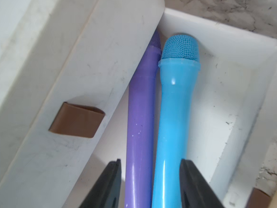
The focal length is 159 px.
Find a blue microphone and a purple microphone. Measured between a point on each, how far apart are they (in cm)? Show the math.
Blue microphone: pixel (175, 111), depth ≈ 17.5 cm
Purple microphone: pixel (140, 123), depth ≈ 18.9 cm
Offset in the image plane ≈ 4.3 cm
Depth offset = 18.9 - 17.5 = 1.4 cm
Distance = √(offset in the image plane² + depth offset²) = √(4.3² + 1.4²) = 4.5 cm
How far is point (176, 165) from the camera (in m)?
0.17
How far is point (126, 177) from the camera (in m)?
0.19
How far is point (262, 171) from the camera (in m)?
0.23
